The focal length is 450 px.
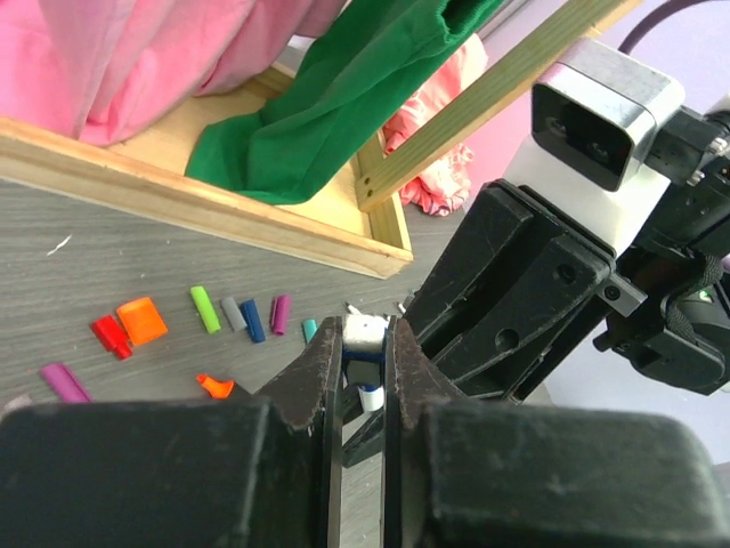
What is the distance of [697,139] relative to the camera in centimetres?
13.8

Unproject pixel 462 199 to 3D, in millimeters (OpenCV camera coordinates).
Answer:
(171, -134, 787)

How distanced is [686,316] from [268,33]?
0.443 m

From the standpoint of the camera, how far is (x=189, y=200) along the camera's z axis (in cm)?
37.8

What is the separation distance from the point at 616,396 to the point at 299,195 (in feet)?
2.186

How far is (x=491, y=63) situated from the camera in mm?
841

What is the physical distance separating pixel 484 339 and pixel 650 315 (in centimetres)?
12.1

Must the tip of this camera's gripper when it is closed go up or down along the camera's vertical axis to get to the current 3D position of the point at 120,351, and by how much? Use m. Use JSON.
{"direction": "down", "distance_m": 0.038}

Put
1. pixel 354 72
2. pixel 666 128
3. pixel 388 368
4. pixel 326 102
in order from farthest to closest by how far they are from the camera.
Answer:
pixel 326 102 > pixel 354 72 > pixel 666 128 > pixel 388 368

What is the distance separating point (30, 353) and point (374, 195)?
0.405 m

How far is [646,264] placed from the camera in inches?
9.25

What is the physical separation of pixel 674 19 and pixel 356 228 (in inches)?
22.53

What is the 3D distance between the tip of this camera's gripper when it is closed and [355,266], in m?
0.393

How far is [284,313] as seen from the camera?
43.5cm

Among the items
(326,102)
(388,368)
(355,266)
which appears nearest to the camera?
(388,368)

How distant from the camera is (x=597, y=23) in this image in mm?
398

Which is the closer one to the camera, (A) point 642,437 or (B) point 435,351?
(A) point 642,437

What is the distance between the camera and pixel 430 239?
0.707 m

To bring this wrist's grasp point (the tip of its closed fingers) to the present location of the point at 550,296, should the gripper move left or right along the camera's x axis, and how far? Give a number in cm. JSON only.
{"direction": "right", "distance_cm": 6.9}

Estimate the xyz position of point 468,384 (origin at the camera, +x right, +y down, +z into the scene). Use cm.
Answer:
(4.5, 4.7, 19.5)

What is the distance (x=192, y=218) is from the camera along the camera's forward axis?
401 mm

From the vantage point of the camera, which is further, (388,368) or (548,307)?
(548,307)

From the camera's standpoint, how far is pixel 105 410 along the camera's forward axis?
35 mm

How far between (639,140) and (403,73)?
0.222 meters

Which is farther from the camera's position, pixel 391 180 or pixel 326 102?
pixel 391 180

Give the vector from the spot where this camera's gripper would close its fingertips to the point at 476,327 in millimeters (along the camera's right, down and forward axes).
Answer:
(45, 3, 23)

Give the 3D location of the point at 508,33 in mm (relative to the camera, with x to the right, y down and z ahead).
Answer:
(262, -445, 815)
